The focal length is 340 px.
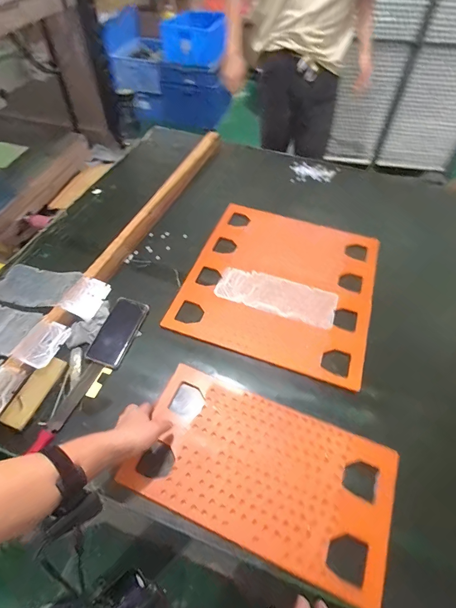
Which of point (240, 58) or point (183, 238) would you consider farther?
point (240, 58)

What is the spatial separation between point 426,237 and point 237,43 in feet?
3.296

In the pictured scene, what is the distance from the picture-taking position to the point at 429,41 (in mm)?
1701

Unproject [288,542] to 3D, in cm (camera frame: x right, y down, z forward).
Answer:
(9.2, 36.6, 52.6)

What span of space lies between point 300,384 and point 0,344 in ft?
2.047

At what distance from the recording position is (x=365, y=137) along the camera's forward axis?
81.72 inches

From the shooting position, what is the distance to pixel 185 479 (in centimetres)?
57.4

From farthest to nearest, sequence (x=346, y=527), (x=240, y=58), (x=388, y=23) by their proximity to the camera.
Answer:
(x=388, y=23) → (x=240, y=58) → (x=346, y=527)

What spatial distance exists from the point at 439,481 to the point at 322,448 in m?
0.226

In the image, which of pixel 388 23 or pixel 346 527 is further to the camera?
pixel 388 23

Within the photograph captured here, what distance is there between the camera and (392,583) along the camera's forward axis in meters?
0.537

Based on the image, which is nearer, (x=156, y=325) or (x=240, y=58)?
(x=156, y=325)

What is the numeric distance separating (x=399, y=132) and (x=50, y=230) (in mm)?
2060

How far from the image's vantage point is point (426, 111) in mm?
1955

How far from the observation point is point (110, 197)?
103.9cm

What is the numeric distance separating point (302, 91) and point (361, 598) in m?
1.662

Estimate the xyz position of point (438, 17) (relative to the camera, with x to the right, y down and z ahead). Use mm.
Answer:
(996, -1356, 1620)

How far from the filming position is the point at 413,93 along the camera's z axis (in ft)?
6.205

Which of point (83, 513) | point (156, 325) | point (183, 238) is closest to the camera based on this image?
point (83, 513)

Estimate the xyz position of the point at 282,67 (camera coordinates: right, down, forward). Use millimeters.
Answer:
(224, -969, 1403)

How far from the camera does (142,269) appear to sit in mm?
857

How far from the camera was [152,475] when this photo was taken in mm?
573

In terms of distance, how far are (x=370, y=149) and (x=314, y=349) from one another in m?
1.894
